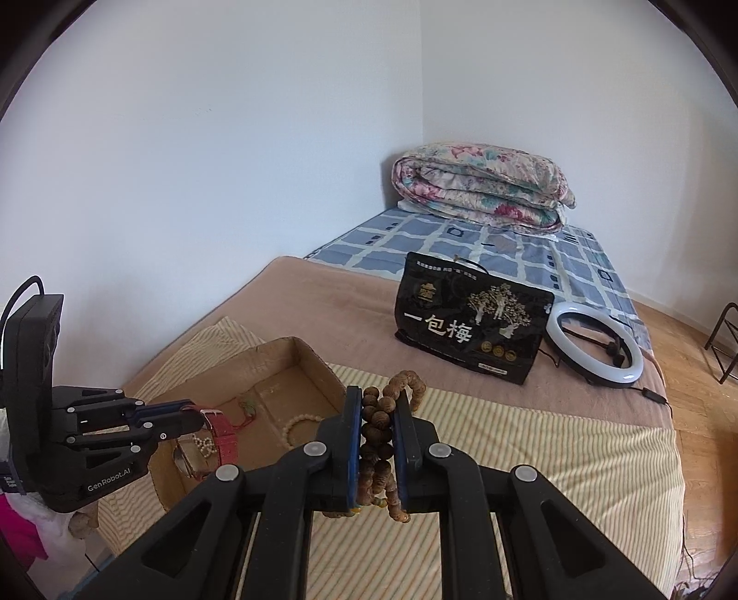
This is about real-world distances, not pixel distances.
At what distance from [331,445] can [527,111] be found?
5.352 feet

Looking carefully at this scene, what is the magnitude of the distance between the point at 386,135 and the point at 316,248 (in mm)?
611

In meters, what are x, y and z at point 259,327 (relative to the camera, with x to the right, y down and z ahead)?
(-0.213, 0.012, 0.514)

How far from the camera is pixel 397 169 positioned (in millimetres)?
1024

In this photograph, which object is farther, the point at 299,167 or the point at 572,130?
the point at 572,130

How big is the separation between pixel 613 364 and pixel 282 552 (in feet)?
2.00

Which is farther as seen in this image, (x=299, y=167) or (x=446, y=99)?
(x=446, y=99)

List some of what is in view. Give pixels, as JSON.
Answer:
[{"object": "long brown bead necklace", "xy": [376, 439]}, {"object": "white ring light", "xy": [595, 344]}]

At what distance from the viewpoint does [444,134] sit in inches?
49.85

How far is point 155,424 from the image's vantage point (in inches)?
5.53

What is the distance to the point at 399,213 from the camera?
1145 mm

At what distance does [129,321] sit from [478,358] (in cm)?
61.9

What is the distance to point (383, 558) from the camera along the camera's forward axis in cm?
21.4

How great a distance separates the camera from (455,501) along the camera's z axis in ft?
0.18

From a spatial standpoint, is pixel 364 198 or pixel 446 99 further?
pixel 446 99

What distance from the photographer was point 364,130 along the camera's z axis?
87.0 cm

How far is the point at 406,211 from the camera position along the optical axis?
3.801ft

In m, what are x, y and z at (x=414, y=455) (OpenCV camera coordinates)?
(0.013, 0.039, 0.075)
